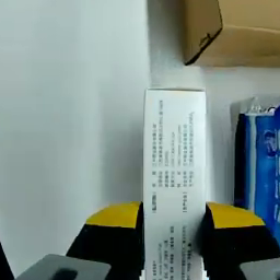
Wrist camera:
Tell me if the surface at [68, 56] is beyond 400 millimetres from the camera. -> no
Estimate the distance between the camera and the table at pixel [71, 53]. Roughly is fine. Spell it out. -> one hundred eighty-five millimetres
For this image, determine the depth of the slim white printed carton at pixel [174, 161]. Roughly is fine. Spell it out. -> ninety-six millimetres
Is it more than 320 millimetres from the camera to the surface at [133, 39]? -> no
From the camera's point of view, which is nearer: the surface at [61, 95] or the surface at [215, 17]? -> the surface at [215, 17]
